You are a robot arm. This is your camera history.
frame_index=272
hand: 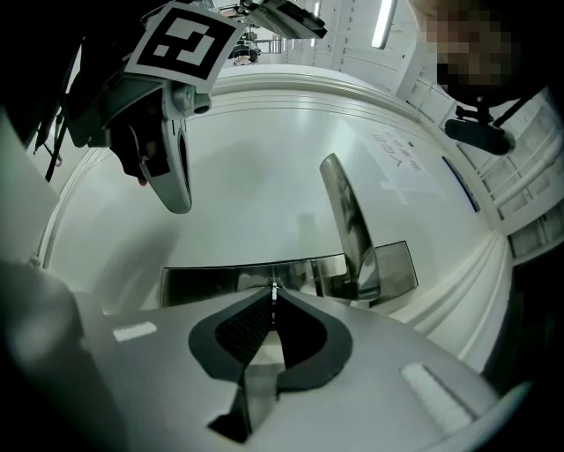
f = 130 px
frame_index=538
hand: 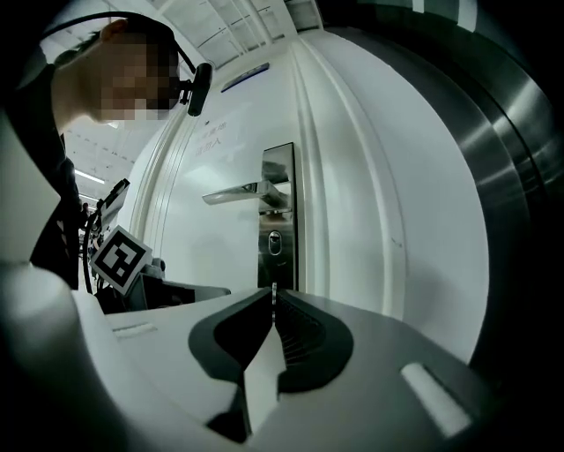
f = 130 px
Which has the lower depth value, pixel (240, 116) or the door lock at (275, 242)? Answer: The door lock at (275, 242)
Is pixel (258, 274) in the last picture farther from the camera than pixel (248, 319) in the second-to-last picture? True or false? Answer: True
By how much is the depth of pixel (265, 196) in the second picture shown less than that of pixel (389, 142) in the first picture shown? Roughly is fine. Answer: 9 cm
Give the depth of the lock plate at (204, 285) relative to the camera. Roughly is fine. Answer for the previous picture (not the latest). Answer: Roughly 13 cm
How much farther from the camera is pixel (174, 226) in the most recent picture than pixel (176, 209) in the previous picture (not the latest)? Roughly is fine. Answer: 26 cm
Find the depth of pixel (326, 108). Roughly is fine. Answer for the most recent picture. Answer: Roughly 20 cm
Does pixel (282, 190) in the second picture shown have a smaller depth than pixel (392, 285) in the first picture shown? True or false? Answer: False
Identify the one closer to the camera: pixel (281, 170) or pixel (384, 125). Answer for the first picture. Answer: Pixel (281, 170)
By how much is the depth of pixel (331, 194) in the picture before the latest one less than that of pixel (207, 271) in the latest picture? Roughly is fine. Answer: 16 cm
